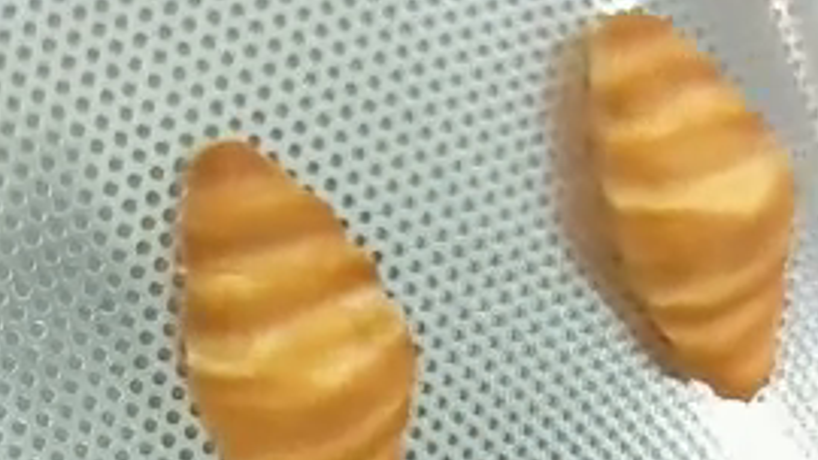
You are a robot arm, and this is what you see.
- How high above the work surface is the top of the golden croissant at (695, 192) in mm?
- 54 millimetres
